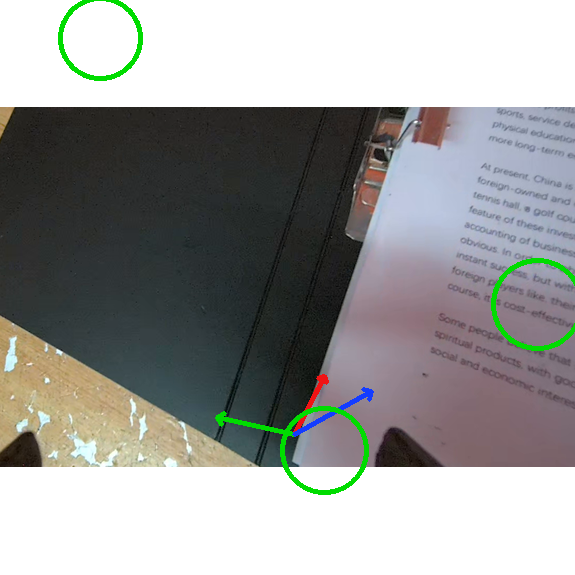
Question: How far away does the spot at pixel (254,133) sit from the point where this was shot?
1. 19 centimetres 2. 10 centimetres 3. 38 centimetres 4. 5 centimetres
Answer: 1.

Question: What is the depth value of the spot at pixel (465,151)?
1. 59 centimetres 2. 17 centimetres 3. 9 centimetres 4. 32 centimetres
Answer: 2.

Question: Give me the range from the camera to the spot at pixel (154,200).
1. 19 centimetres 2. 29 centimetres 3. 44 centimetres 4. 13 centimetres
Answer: 1.

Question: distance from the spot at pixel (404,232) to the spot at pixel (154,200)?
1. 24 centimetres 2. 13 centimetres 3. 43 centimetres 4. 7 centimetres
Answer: 2.

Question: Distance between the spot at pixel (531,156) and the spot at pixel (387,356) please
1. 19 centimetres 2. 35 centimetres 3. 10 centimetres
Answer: 3.

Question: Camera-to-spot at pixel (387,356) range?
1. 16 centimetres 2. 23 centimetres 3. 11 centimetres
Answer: 1.

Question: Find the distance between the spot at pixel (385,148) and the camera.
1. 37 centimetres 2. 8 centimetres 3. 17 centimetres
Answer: 3.

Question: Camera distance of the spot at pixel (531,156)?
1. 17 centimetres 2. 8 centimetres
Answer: 1.

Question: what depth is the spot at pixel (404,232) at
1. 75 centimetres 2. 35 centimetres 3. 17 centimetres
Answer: 3.

